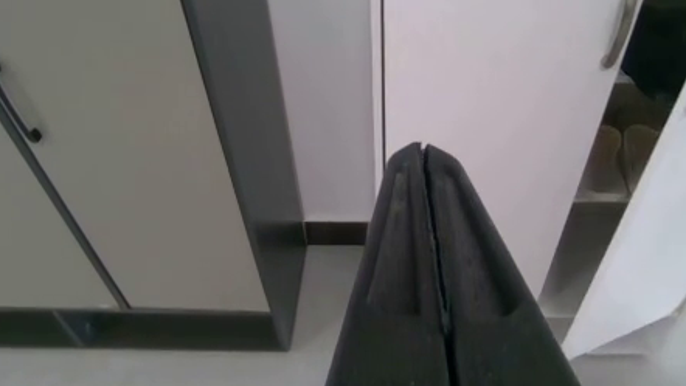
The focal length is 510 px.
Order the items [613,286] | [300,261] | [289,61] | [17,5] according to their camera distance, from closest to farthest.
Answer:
1. [17,5]
2. [613,286]
3. [289,61]
4. [300,261]

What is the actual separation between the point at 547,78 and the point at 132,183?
56.5 cm

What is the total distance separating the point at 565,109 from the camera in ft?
1.97

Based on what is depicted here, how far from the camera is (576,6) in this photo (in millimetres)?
510

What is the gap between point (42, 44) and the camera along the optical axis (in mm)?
592

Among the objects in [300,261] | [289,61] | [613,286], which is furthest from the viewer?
[300,261]

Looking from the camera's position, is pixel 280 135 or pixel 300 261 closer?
pixel 280 135

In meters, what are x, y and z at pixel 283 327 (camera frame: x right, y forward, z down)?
(-0.116, 1.020, 0.263)

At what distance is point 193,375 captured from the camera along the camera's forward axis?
106.4 centimetres

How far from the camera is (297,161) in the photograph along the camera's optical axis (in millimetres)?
1109

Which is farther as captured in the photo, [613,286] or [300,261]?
[300,261]

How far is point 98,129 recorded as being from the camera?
0.68 meters

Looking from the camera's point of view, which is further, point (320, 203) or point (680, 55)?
point (320, 203)

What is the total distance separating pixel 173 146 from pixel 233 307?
389mm

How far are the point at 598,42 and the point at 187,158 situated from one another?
521 mm

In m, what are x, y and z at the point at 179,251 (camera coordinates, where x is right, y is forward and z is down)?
(-0.261, 0.846, 0.094)

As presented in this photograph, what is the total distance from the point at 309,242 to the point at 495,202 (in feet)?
2.07

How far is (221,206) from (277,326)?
34.5 cm

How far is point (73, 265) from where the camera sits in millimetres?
902

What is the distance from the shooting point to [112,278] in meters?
0.92

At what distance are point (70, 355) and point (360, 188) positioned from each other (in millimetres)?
697

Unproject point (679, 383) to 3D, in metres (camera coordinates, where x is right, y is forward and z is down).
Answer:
(0.662, 0.972, 0.377)

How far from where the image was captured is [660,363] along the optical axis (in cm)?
99.9
